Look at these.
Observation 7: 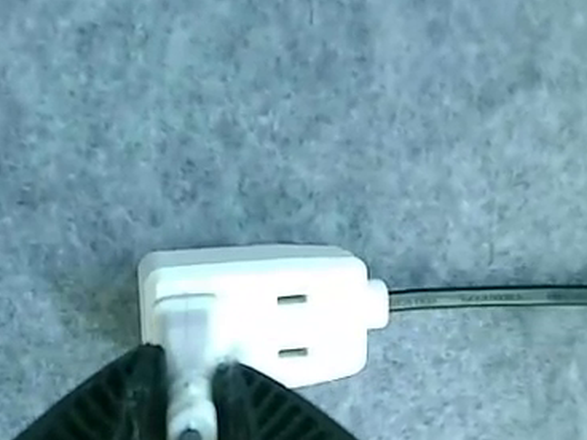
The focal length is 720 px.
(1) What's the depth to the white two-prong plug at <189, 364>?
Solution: approximately 12.8 centimetres
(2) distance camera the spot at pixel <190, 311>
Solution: approximately 13.8 centimetres
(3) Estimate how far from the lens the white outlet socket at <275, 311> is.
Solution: approximately 15.0 centimetres
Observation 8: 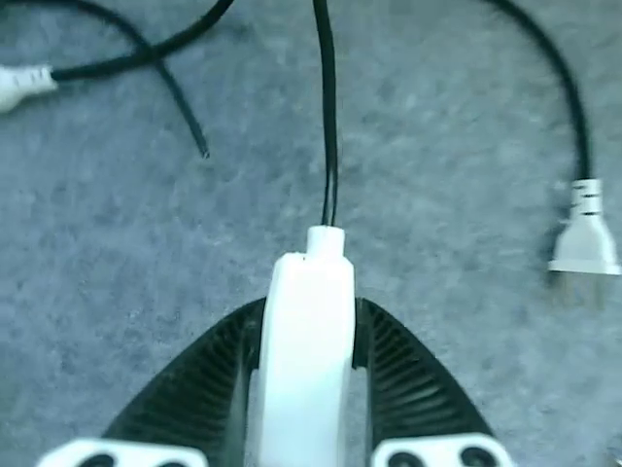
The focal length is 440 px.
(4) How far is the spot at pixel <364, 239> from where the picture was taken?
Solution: approximately 19.9 centimetres
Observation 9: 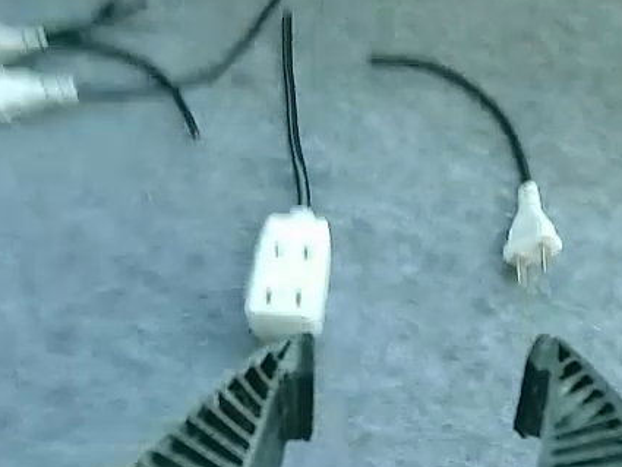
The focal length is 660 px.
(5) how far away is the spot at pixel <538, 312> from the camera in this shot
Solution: approximately 27.5 centimetres
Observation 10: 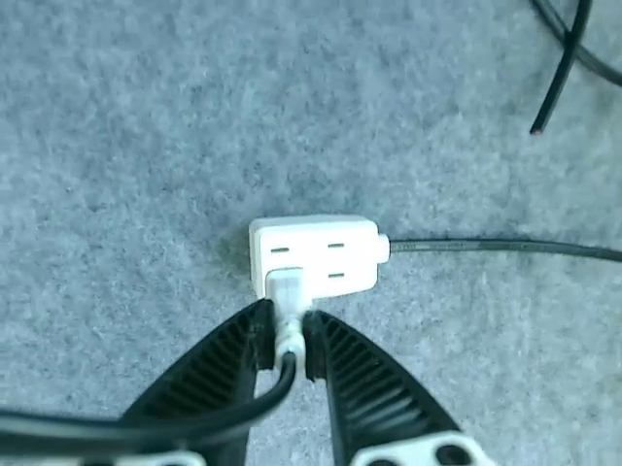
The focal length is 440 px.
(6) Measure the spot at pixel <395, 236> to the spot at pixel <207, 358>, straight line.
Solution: approximately 12.1 centimetres
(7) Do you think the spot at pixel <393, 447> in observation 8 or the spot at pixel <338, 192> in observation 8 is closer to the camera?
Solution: the spot at pixel <393, 447> in observation 8
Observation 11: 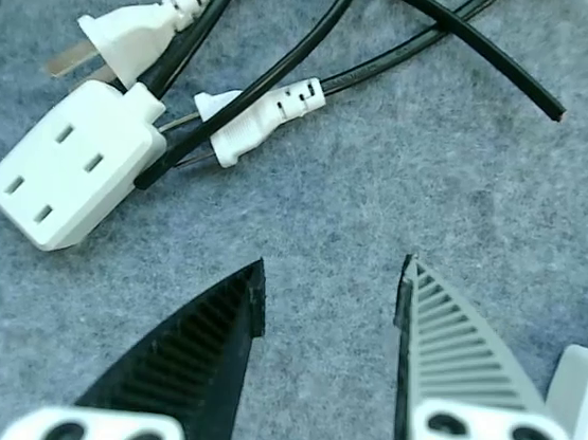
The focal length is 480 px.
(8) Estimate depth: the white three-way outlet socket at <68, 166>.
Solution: approximately 14.8 centimetres
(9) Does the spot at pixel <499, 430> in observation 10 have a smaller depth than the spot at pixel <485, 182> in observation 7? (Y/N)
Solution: N
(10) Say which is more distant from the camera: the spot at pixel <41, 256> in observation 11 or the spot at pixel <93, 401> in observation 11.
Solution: the spot at pixel <41, 256> in observation 11
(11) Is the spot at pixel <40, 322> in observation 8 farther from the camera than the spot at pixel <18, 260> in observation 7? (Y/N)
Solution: Y
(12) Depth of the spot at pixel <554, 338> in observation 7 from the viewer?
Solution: approximately 20.3 centimetres
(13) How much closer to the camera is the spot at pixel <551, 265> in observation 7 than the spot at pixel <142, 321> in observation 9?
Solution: 8.1 centimetres
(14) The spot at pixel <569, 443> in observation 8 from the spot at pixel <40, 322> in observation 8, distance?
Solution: approximately 25.3 centimetres
